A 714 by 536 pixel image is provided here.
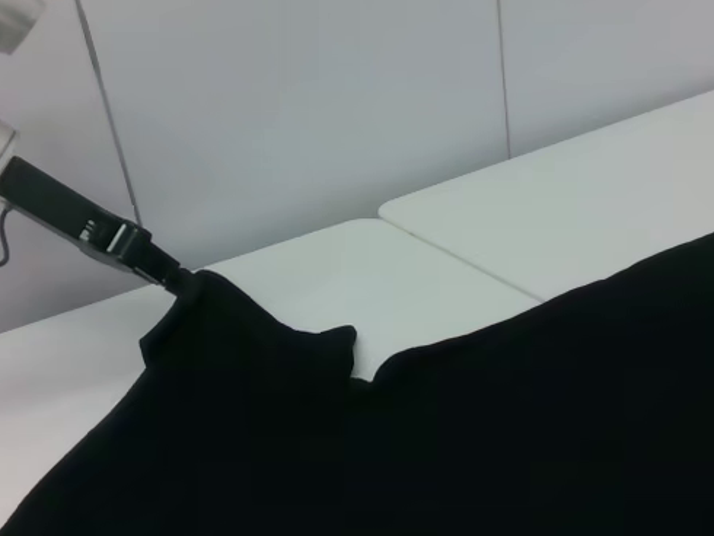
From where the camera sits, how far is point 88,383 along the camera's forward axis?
2.011 feet

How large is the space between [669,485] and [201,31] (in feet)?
1.660

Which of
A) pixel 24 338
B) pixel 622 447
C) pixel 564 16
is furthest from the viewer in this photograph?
pixel 564 16

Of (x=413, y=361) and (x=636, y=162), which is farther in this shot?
(x=636, y=162)

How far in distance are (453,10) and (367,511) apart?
530 mm

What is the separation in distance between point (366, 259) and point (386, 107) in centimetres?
17.6

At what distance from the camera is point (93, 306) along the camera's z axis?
72.9 centimetres

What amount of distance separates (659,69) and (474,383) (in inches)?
22.35

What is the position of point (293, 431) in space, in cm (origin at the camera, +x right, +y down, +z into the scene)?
(-3.7, 9.5, 51.4)

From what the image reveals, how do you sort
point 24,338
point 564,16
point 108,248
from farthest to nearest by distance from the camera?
point 564,16 > point 24,338 > point 108,248

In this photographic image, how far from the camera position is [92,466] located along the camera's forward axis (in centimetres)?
50.4

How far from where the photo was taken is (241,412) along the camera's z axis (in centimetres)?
53.8

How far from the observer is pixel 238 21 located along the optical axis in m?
0.737

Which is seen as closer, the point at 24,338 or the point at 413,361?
the point at 413,361

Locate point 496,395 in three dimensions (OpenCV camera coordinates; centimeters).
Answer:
(8.1, 7.4, 51.4)

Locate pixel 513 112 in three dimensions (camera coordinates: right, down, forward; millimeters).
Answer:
(158, -157, 893)

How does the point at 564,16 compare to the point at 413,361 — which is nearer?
the point at 413,361

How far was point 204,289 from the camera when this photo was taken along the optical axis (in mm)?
629

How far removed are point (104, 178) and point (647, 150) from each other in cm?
50.3

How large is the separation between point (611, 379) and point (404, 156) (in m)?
0.397

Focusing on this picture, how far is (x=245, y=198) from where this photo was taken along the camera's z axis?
79.8cm

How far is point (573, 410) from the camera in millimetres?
491

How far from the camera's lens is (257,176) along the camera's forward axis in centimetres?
79.5
